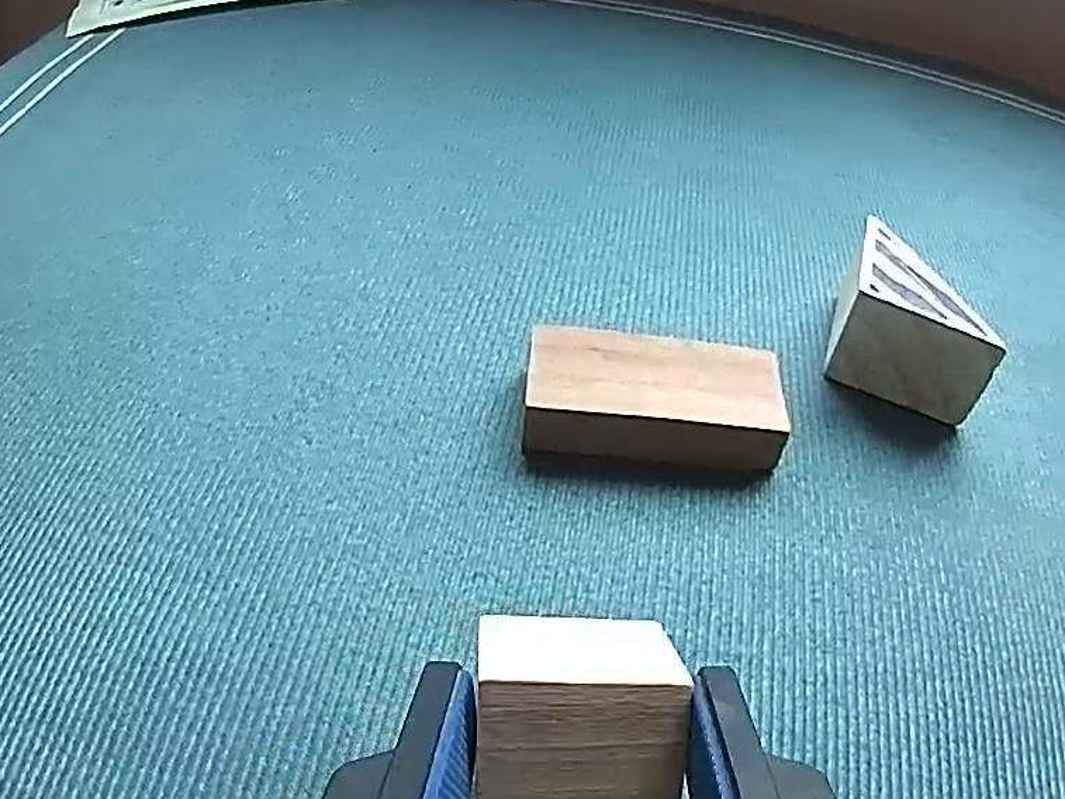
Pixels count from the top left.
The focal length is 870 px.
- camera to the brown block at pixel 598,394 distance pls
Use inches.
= 7.4
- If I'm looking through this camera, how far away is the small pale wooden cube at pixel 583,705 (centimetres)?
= 11.3
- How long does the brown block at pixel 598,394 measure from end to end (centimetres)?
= 5.9
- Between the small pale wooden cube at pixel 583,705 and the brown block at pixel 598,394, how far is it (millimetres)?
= 88
